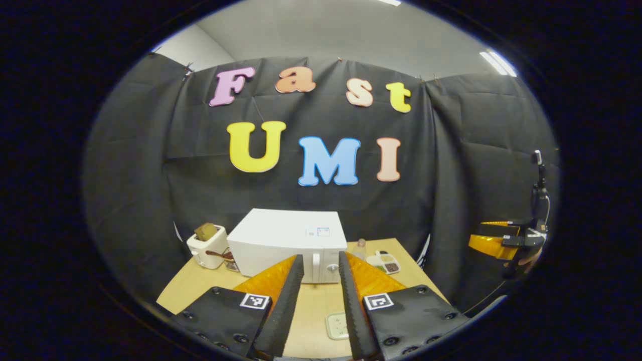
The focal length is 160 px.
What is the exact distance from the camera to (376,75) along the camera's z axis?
2.685ft

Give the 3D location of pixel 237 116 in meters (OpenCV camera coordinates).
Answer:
(-0.508, -0.470, 0.793)

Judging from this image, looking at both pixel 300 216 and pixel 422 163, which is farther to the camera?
pixel 422 163

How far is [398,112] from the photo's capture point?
0.922 meters

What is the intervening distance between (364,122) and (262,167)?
706mm

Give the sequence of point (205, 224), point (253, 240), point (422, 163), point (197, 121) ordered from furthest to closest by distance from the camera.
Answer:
point (422, 163) → point (197, 121) → point (205, 224) → point (253, 240)

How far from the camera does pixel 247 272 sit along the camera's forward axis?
522 mm

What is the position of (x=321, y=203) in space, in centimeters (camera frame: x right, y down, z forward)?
(-0.3, 13.7, 100.7)

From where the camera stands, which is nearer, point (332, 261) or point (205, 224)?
point (332, 261)

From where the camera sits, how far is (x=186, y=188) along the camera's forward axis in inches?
30.96

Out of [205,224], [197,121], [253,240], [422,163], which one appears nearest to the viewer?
[253,240]

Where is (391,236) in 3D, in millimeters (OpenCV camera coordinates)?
(536, 452, 1081)

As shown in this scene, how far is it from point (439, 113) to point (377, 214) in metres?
1.021

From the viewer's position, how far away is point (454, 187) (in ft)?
2.439

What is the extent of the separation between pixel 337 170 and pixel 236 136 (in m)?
0.659

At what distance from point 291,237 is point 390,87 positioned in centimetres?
119.8

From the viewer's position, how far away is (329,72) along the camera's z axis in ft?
2.590

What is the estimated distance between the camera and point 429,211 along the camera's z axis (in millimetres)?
1045

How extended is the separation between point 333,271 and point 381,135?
93.3cm

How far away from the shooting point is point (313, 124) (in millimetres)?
878

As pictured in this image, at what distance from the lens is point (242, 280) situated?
51.4cm

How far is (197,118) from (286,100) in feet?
2.024
